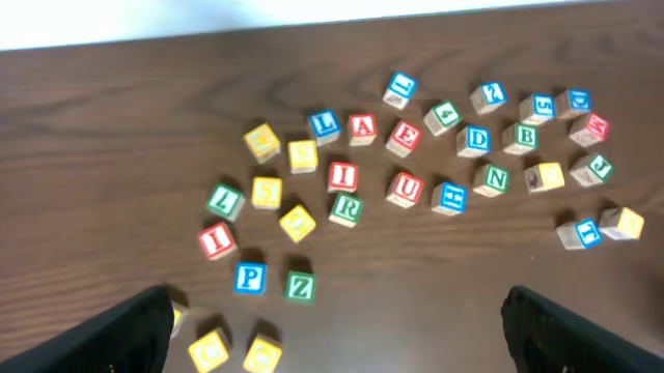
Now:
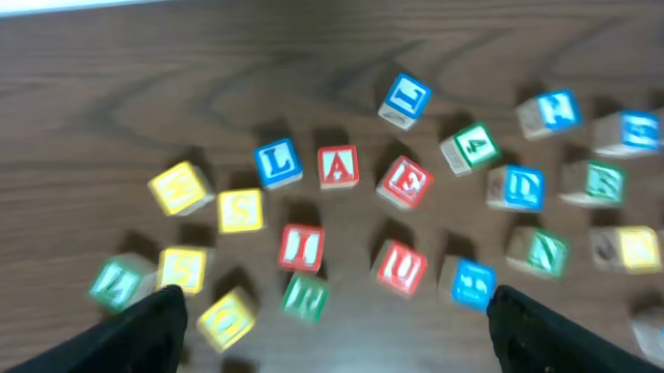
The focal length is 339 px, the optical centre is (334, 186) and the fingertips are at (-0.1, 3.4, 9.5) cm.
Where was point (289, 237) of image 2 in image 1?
[335, 169]
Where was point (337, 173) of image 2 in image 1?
[363, 130]
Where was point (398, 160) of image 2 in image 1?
[399, 123]
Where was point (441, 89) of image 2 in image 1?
[422, 84]
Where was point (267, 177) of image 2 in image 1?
[318, 133]
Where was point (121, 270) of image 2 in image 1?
[227, 191]
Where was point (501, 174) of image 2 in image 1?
[464, 132]
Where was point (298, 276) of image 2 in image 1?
[341, 194]
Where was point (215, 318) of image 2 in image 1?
[290, 221]
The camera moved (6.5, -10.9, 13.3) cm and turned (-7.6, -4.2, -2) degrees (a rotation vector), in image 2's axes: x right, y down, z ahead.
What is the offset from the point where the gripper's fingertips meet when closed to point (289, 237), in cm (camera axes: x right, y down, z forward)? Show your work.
Same point in image 1: (335, 169)
Lens distortion: small
With the camera's turn undone = (335, 169) rotated by (7.6, 4.2, 2) degrees = (362, 124)
Disparity in y = 124 - 237 = -113 px
Pixels from centre = 124 - 186 = -62 px
Depth = (focal length × move down - pixels from centre × move ahead) / disparity = (339 × (-10.9) - (-62) × 13.3) / (-113) = (-3695.1 - (-824.6)) / (-113) = -2870.5 / (-113) = 25.4 cm
Right of the camera = (x - centre x) × depth / focal length = (289 - 334) × 25.4 / 339 = -3.4 cm
Down from the camera = (y - centre y) × depth / focal length = (237 - 186) × 25.4 / 339 = 3.8 cm
Offset = (right, down, depth) - fingertips = (-3.4, 3.8, 25.4) - (-0.1, 3.4, 9.5) = (-3.3, 0.4, 15.9) cm
Between the fingers? no
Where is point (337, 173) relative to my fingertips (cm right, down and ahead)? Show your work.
Same point in image 1: (363, 130)
Lens distortion: small
With the camera's turn undone = (363, 130) rotated by (7.6, 4.2, 2) degrees = (392, 83)
Disparity in y = 83 - 173 = -90 px
Pixels from centre = 83 - 186 = -103 px
Depth = (focal length × move down - pixels from centre × move ahead) / disparity = (339 × (-10.9) - (-103) × 13.3) / (-90) = (-3695.1 - (-1369.9)) / (-90) = -2325.2 / (-90) = 25.8 cm
Right of the camera = (x - centre x) × depth / focal length = (337 - 334) × 25.8 / 339 = 0.2 cm
Down from the camera = (y - centre y) × depth / focal length = (173 - 186) × 25.8 / 339 = -1.0 cm
Offset = (right, down, depth) - fingertips = (0.2, -1.0, 25.8) - (-0.1, 3.4, 9.5) = (0.3, -4.4, 16.3) cm
Between the fingers? no
